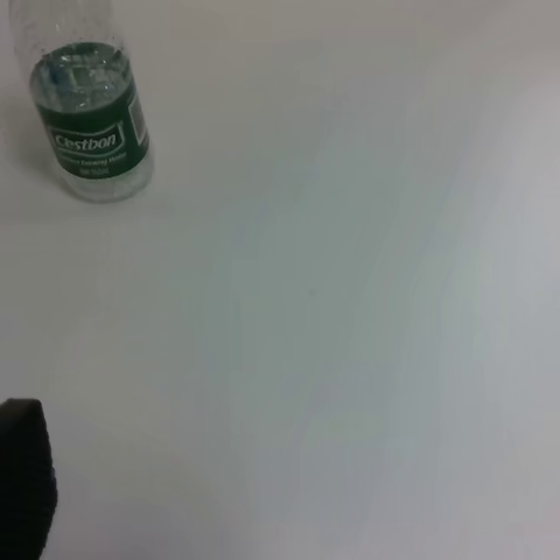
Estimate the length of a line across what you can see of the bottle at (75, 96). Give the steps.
Actual span ≈ 5.4 cm
Opposite edges: (37, 109), (134, 78)
Apparent span = sqrt((134 - 37)^2 + (109 - 78)^2) = 102 px
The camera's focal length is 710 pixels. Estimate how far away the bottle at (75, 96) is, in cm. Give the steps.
Distance = focal length * actual span / apparent span = 710 * 5.4 / 102 = 37.6 cm
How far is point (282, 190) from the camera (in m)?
0.461
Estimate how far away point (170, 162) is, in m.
0.464
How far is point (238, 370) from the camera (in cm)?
37.8
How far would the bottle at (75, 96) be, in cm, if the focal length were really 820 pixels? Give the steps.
Distance = focal length * actual span / apparent span = 820 * 5.4 / 102 = 43.4 cm
